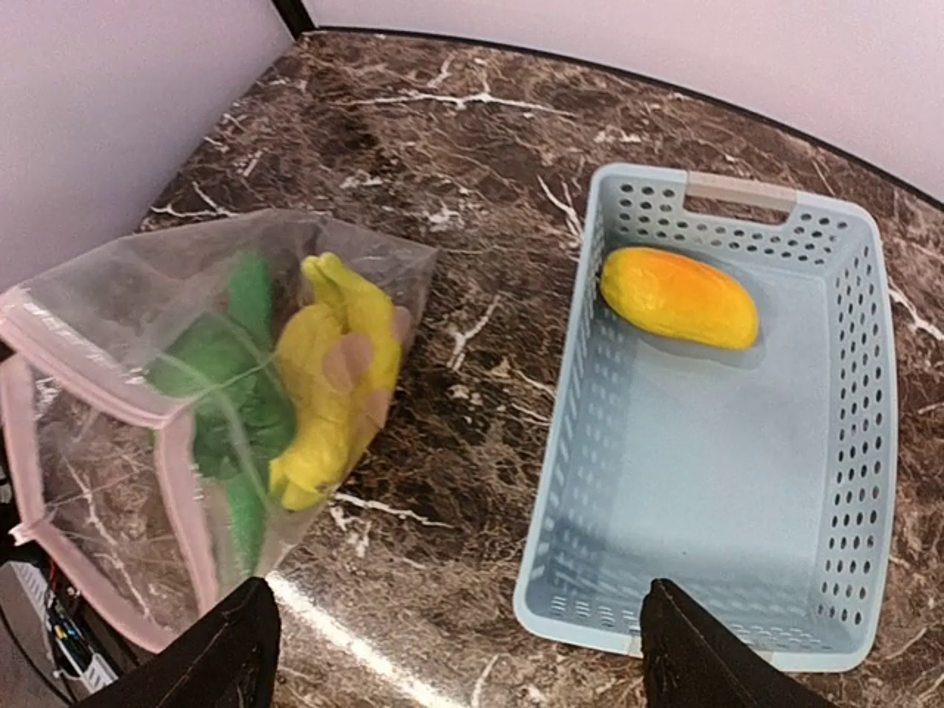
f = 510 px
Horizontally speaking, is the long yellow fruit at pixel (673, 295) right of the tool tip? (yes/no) yes
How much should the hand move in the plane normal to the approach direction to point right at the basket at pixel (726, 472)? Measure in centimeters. Shift 18.3 cm to the right and 11.8 cm down.
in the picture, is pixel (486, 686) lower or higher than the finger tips In the picture, pixel (486, 686) appears lower than the finger tips.
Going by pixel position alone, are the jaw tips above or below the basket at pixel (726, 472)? The jaw tips appear below the basket at pixel (726, 472) in the photo.
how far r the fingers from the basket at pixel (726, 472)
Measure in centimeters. About 28.3 cm straight-line.
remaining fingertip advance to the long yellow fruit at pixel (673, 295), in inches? Something like 9.3 in.
